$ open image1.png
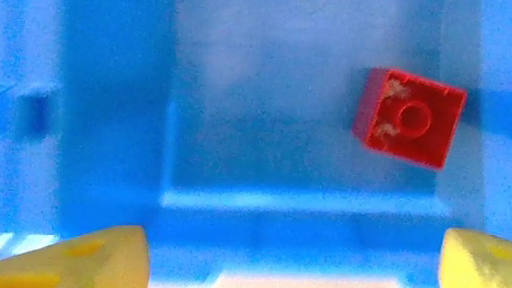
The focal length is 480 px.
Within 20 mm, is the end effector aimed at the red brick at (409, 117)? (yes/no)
no
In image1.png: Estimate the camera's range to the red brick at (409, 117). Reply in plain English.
184 mm or so.
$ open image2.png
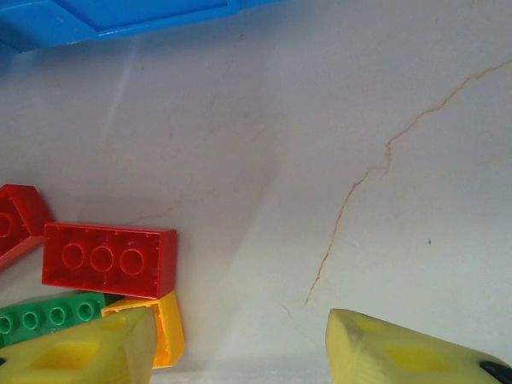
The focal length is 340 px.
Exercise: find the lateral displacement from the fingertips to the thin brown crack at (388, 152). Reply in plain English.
69 mm right, more or less.
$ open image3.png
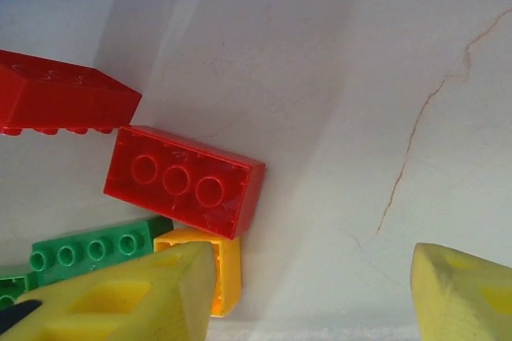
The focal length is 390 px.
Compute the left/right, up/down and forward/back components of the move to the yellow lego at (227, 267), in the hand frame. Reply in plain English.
Shift 37 mm left, 57 mm down and 51 mm forward.
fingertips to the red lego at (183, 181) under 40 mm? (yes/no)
no
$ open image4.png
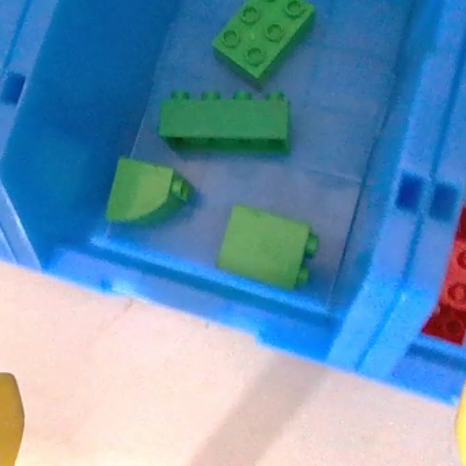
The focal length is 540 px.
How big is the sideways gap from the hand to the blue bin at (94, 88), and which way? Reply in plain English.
From here, 65 mm left.
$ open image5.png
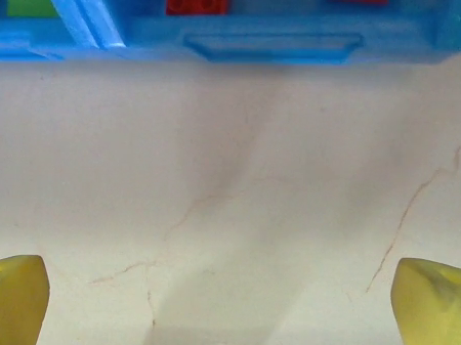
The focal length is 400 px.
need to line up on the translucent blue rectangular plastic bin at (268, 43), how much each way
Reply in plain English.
21 mm right and 29 mm up, then it's aligned.
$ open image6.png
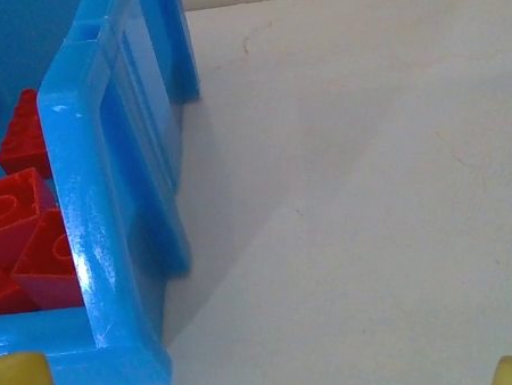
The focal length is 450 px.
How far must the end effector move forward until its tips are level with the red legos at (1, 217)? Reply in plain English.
That'd be 88 mm.
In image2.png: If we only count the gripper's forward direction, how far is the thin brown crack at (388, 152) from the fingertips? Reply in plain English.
The thin brown crack at (388, 152) is 84 mm ahead.
